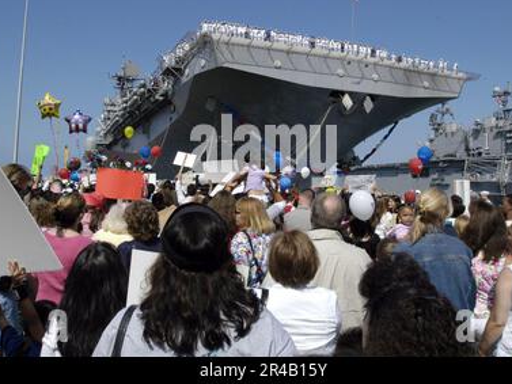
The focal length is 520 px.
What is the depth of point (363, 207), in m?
4.645
